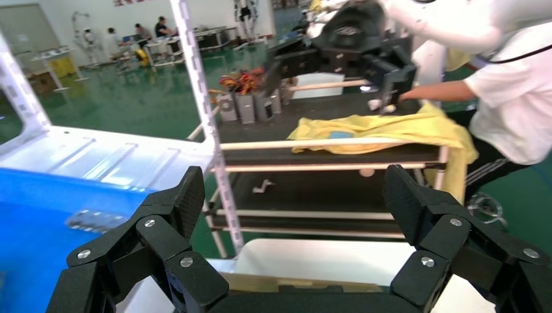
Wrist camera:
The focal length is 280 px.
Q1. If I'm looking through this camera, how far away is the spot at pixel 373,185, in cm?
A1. 146.9 cm

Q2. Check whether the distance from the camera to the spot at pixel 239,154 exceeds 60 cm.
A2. Yes

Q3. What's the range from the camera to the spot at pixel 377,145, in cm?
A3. 107.4 cm

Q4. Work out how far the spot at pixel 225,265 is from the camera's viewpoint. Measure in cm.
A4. 74.8 cm

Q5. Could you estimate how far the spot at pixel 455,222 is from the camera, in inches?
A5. 4.1 in

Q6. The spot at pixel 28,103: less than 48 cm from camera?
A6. No

